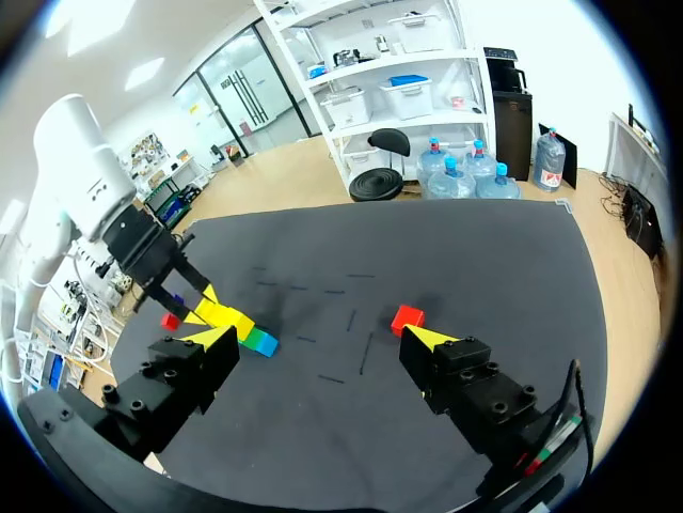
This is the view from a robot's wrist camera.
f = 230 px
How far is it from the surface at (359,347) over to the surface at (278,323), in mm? Approx. 141 mm
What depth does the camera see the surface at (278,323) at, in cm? Approx. 34.3 cm
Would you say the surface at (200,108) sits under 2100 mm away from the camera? No
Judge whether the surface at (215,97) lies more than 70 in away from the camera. Yes
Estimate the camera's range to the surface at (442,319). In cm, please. Approx. 25.0 cm
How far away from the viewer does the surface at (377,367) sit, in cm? Approx. 24.3 cm
